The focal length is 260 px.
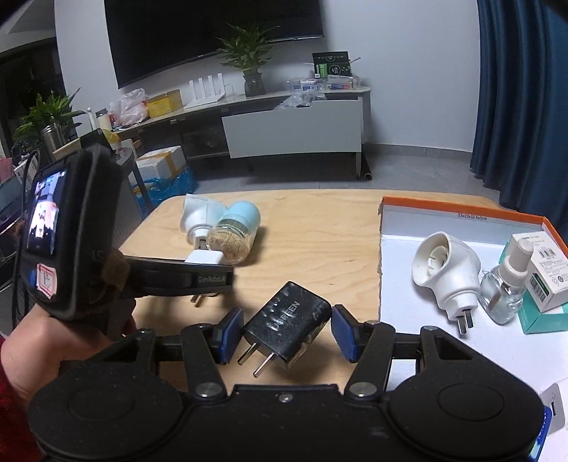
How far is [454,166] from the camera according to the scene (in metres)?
1.26

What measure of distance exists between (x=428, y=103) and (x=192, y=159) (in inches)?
52.39

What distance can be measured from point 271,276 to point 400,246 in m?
0.14

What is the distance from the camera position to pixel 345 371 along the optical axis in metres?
0.17

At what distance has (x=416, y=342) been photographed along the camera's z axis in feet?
0.27

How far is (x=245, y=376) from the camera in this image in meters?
0.18

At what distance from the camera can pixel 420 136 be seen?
1.30 metres

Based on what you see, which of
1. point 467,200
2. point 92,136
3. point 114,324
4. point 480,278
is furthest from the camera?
point 92,136

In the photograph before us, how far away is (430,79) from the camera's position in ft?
3.46

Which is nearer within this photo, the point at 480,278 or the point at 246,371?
the point at 246,371

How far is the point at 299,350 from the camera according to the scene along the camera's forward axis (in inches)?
4.71

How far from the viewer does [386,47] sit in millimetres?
1004

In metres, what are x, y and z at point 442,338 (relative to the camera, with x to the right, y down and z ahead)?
(0.054, 0.031, 0.077)

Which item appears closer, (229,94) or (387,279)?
(387,279)

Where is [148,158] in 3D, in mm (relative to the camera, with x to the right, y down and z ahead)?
(-672, -444, 1106)

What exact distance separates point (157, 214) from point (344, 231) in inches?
11.71

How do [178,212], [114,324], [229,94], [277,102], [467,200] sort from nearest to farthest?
[114,324] → [467,200] → [178,212] → [277,102] → [229,94]

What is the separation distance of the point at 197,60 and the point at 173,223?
1358 mm

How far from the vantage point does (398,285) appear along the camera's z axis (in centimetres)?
22.2

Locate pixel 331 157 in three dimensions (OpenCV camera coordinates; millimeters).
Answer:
(254, -524, 1431)

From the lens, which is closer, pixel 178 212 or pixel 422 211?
pixel 422 211

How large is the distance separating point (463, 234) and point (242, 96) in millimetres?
1254

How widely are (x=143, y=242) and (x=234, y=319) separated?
0.28 metres
